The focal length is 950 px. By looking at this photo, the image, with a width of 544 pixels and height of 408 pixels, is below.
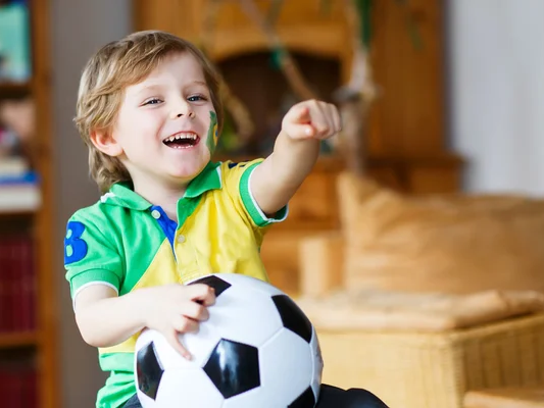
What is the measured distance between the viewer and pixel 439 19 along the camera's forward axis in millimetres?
3814

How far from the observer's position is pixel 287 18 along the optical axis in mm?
3812

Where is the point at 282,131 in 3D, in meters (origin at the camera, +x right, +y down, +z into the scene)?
(0.01, -0.09, 1.17)

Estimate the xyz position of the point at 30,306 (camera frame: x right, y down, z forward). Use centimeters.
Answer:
(-83, 35, 326)

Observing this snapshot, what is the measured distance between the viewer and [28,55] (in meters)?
3.26

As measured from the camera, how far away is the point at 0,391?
10.7 ft

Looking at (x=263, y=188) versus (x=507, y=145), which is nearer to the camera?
(x=263, y=188)

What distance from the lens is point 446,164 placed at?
3722 mm

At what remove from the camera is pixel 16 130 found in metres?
3.32

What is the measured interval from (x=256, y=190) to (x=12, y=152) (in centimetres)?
219

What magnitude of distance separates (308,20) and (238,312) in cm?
288

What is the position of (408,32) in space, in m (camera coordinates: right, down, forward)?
(0.53, -0.67, 3.72)

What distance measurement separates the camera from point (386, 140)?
379cm

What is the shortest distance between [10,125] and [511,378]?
7.17ft

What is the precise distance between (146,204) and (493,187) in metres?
2.55

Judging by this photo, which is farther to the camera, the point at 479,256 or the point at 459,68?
the point at 459,68

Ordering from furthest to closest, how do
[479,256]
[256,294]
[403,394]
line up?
1. [479,256]
2. [403,394]
3. [256,294]

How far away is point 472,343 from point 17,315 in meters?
2.03

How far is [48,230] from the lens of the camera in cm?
325

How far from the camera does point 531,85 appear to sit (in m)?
3.32

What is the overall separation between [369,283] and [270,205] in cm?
125

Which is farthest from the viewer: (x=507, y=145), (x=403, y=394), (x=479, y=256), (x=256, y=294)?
(x=507, y=145)
